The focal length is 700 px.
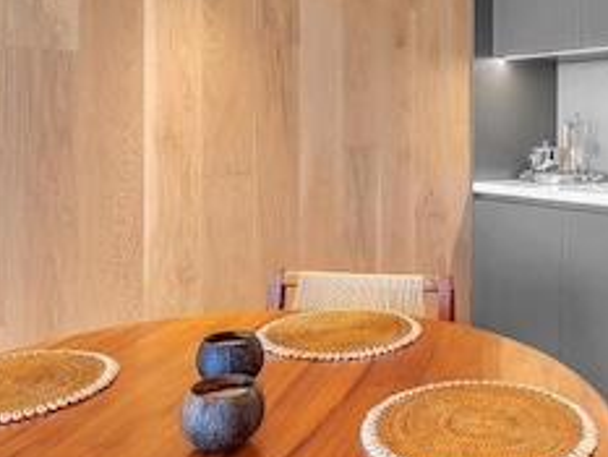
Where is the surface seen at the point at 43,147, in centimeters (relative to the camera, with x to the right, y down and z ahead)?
(-76, -27, 239)

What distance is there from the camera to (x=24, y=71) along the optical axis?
7.64 ft

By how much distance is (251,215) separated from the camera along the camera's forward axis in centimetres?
279

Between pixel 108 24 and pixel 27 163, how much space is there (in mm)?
498

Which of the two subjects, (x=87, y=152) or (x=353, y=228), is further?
(x=353, y=228)

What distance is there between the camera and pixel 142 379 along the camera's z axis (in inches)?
55.1

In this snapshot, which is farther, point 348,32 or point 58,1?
point 348,32

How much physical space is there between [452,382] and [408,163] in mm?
2014

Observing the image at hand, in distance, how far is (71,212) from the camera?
8.08ft

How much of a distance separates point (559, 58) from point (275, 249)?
1.78 meters

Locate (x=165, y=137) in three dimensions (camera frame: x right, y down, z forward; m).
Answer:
(-0.45, -0.33, 2.58)

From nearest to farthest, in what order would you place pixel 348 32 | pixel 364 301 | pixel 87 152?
1. pixel 364 301
2. pixel 87 152
3. pixel 348 32

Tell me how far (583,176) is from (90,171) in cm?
226

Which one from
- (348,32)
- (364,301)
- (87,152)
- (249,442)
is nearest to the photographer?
(249,442)

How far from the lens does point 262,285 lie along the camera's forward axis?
285cm

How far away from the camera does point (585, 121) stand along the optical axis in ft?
11.3

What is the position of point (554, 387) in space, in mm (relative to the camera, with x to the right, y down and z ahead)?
(442, 278, 1207)

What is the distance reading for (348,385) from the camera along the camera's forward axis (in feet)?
4.29

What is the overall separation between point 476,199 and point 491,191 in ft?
0.42

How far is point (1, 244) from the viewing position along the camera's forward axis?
237 cm

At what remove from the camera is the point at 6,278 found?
7.85 feet

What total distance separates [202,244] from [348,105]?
813 mm

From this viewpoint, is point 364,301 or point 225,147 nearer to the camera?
point 364,301
